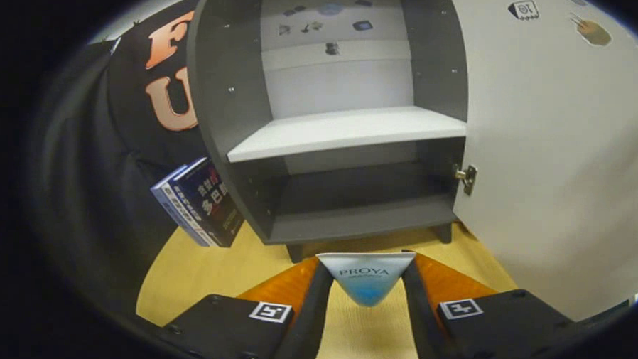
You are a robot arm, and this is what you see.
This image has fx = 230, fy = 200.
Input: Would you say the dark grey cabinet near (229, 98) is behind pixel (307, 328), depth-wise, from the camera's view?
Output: Yes.
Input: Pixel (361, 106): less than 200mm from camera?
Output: No.
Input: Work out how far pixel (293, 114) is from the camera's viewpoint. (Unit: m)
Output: Approximately 0.604m.
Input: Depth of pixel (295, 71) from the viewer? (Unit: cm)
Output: Approximately 54.1cm.
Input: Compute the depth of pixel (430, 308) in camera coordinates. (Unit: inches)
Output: Approximately 2.9in.
